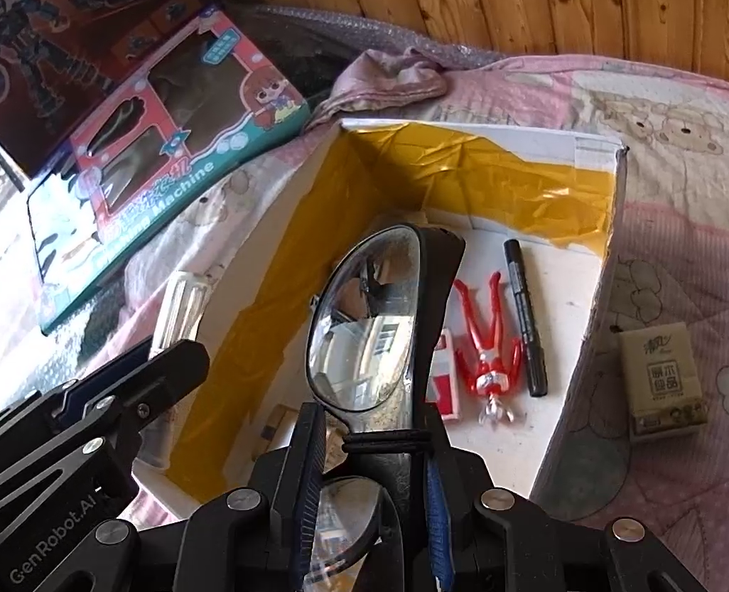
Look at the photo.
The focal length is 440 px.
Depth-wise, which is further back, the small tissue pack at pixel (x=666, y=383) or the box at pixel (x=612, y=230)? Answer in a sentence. The small tissue pack is the farther one.
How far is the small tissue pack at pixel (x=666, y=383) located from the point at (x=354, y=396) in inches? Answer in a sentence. My estimate is 8.9 inches.
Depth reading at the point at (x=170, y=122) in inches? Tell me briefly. 21.3 inches from the camera.
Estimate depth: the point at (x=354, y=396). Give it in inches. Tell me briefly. 5.0 inches from the camera.
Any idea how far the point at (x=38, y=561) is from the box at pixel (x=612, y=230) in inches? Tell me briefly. Close to 10.2 inches.
